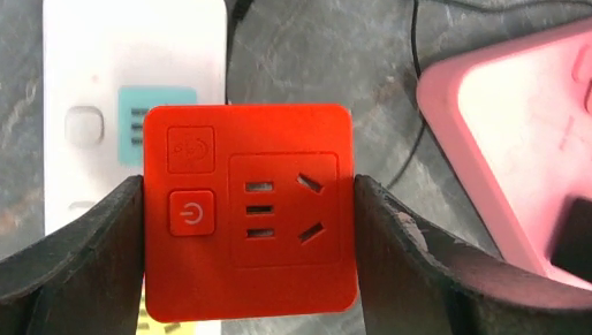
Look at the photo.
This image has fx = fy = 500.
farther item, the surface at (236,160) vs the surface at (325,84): the surface at (325,84)
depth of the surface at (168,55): 8 inches
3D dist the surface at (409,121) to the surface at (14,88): 8 inches
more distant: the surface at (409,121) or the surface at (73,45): the surface at (409,121)
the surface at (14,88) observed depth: 9 inches
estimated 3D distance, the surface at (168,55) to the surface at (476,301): 7 inches
